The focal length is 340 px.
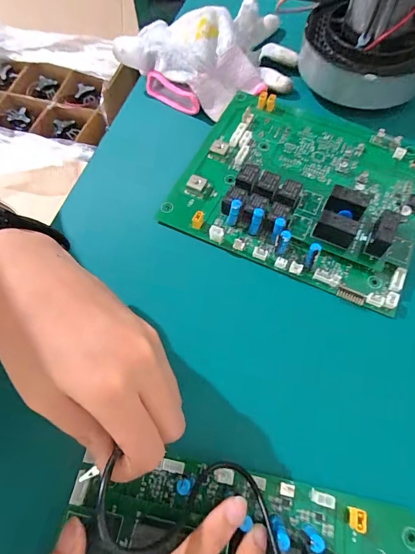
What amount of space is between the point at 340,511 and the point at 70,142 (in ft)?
2.97

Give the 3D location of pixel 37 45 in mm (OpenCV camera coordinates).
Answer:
(-504, -683, 1041)

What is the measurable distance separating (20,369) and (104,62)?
3.596 feet

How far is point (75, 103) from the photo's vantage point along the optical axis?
0.94 metres

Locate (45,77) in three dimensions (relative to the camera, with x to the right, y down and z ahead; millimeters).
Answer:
(-465, -569, 1004)

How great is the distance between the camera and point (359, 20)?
0.998 ft

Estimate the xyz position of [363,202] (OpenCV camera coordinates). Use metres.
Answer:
(0.118, -0.055, 0.255)

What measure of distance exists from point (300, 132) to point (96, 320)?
0.878 feet

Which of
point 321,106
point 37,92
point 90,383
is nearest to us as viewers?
point 90,383

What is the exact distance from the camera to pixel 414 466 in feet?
0.68

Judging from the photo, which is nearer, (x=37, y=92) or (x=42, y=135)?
(x=42, y=135)

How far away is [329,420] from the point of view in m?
0.23

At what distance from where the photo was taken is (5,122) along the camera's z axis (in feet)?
3.05

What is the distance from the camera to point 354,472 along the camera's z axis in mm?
205

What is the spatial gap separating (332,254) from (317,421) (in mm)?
124

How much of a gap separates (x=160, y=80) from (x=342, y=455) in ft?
1.20

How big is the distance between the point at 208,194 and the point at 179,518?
0.24 meters

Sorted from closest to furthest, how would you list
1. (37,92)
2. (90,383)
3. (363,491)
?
(90,383)
(363,491)
(37,92)

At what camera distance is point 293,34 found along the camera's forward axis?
1.327 feet

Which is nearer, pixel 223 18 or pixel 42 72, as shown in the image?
pixel 223 18

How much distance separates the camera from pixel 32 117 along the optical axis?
3.061 feet

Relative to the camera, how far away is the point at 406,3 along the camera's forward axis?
28.1cm

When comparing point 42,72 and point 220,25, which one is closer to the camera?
point 220,25
